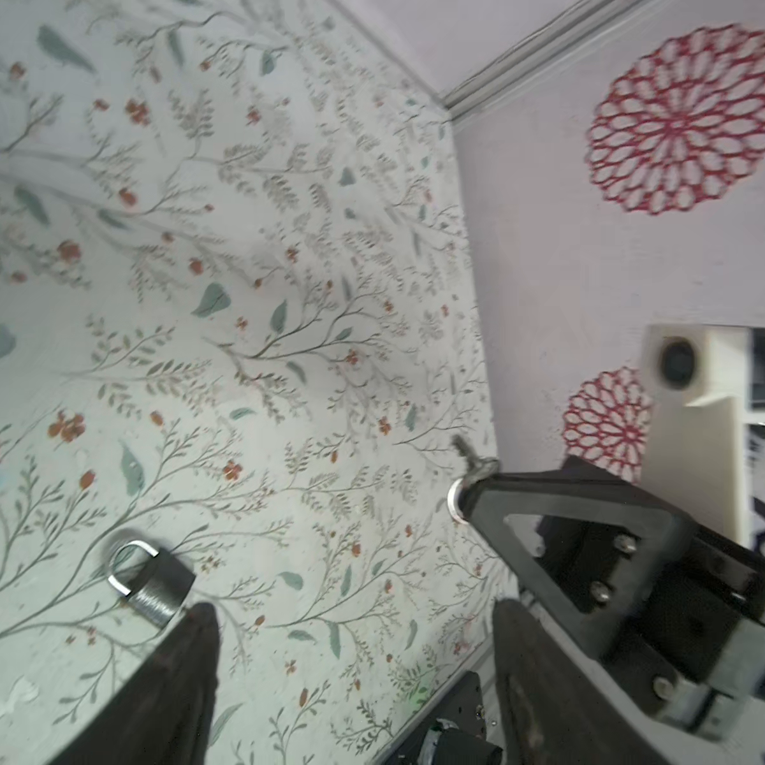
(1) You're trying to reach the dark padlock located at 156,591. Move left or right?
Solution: left
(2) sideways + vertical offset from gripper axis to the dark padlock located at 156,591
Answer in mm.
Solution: left by 113 mm, down by 122 mm
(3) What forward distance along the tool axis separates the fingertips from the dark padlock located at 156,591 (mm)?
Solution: 107 mm
